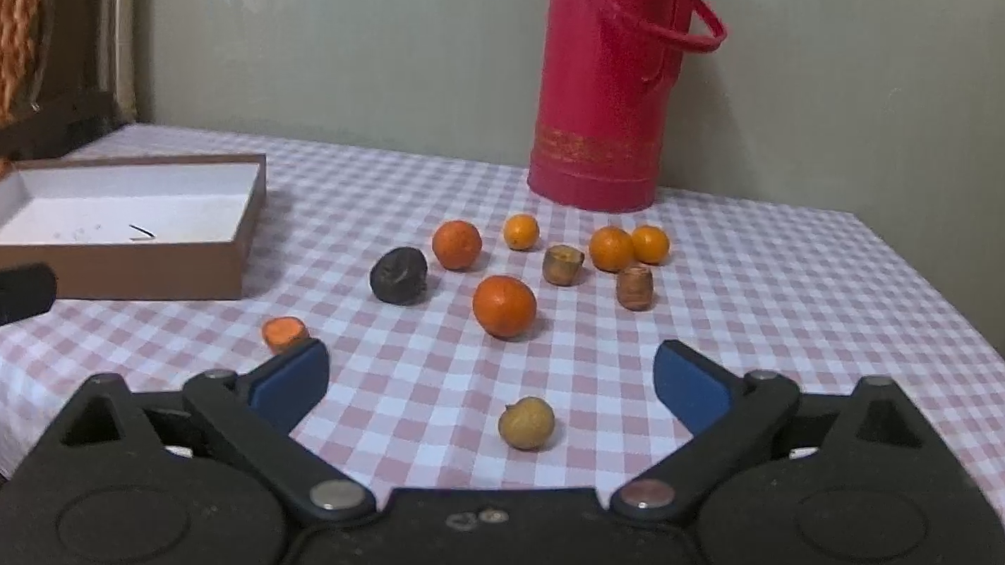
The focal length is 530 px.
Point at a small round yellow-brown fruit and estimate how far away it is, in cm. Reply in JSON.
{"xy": [528, 420], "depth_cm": 24.3}
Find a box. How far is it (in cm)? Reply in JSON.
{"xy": [152, 229], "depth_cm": 41.6}
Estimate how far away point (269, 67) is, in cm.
73.1
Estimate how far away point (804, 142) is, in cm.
63.9
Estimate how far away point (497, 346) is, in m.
0.33
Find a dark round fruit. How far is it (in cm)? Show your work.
Location: (399, 274)
Edges: (397, 304), (399, 247)
Apparent size = sqrt((399 - 397)**2 + (304 - 247)**2) = 57 px
Actual size ~ 4.1 cm
Depth = focal length * actual size / apparent size = 530 * 4.1 / 57 = 38.1 cm
